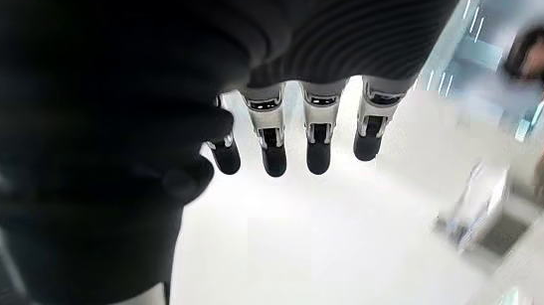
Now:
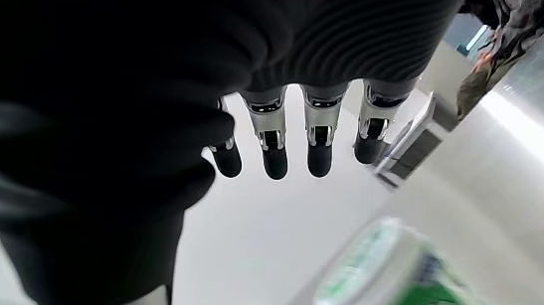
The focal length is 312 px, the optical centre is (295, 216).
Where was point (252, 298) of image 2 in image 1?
out of view
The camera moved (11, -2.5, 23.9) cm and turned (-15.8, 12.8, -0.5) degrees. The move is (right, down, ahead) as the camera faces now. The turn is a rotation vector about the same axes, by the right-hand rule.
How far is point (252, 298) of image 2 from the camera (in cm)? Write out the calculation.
Same point in image 1: out of view, so can't triangulate
Depth by eye ≈ 84.8 cm
